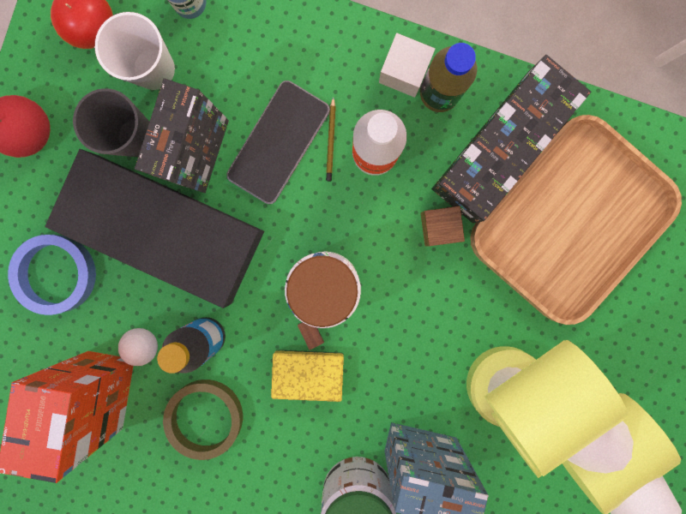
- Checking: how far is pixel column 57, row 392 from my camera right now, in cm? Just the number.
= 60.7
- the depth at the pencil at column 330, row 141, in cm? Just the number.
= 77.1
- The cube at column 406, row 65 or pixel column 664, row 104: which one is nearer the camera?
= cube at column 406, row 65
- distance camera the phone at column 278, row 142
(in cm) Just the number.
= 77.1
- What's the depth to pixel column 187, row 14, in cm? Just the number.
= 76.0
